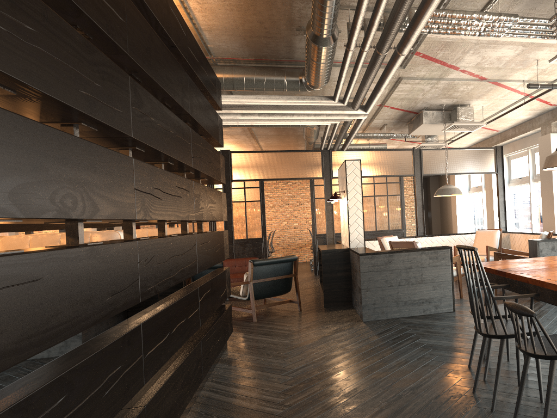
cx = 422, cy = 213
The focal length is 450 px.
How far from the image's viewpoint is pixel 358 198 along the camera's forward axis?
6.63 metres

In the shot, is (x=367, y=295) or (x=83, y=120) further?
(x=367, y=295)

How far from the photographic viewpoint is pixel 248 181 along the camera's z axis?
360 inches

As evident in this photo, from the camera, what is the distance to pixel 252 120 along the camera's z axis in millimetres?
6357

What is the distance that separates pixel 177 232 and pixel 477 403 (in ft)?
10.1

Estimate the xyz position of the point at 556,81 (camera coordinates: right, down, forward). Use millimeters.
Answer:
(1960, -1920, 6605)

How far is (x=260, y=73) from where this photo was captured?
197 inches

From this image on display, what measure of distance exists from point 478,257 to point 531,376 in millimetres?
1199

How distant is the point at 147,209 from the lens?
7.44ft

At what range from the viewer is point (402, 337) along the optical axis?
4673mm

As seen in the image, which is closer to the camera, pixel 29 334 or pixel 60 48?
pixel 29 334

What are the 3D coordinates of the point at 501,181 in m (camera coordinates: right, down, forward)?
(1.85, -0.74, 10.52)

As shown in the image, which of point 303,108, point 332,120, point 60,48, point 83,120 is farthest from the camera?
point 332,120

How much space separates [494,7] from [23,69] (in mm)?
3659

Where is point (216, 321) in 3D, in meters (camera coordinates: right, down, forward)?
(-1.77, 0.93, 3.91)

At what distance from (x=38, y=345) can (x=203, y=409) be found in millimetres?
2085

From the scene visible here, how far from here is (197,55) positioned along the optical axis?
3.64 metres

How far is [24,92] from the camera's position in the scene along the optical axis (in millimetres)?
1375

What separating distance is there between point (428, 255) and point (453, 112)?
3171 millimetres

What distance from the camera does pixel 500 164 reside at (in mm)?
10517

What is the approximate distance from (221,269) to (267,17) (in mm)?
2436

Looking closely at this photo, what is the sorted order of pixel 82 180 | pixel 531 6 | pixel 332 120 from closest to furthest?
1. pixel 82 180
2. pixel 531 6
3. pixel 332 120

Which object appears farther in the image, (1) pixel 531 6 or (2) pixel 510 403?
(1) pixel 531 6
